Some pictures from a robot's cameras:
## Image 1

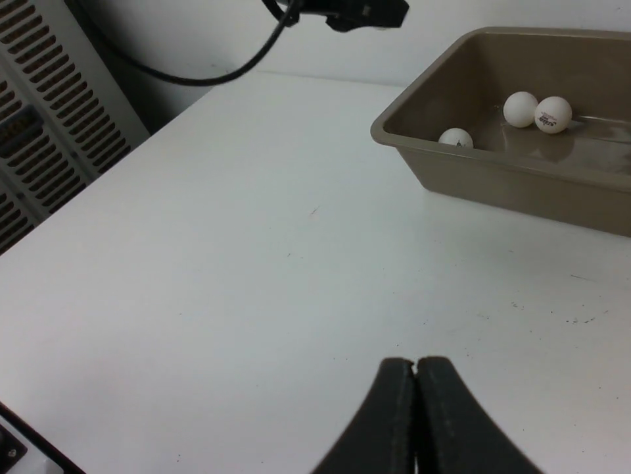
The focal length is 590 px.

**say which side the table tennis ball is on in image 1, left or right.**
Right

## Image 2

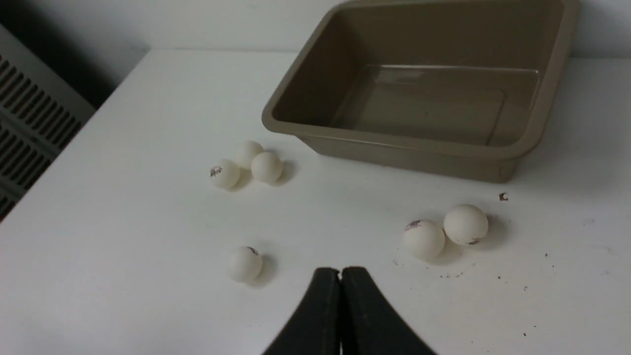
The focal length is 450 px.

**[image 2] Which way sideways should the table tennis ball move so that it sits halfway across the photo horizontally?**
Left

